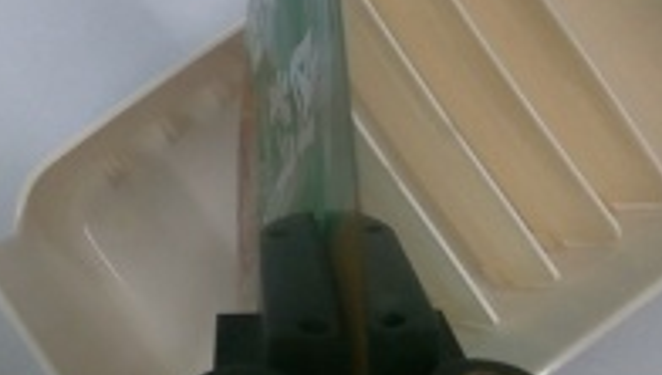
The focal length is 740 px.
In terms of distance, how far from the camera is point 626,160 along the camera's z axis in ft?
0.910

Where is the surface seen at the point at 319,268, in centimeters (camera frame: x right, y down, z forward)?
(-0.2, 1.1, 9.6)

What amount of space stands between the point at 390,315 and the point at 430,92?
8.24 inches

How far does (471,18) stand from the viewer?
27.8 centimetres

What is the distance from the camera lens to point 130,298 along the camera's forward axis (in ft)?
0.943

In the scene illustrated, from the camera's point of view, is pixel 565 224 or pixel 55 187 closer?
pixel 55 187

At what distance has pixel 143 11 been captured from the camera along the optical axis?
0.969ft

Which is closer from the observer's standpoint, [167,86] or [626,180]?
[167,86]

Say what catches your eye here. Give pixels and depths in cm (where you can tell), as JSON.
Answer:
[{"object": "tray", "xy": [572, 113], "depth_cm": 28.0}, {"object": "pouch", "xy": [298, 62]}]

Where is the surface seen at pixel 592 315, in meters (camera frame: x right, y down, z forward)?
(0.077, 0.038, 0.225)

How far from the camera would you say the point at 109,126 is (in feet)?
0.818

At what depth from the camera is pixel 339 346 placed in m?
0.081

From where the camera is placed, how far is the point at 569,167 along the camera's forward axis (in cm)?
27.0

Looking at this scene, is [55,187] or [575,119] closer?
[55,187]

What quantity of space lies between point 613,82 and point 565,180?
4.2 centimetres

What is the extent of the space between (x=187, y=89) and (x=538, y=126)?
127 mm

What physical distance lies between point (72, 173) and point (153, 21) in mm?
76

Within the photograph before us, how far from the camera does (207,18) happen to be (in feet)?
0.979
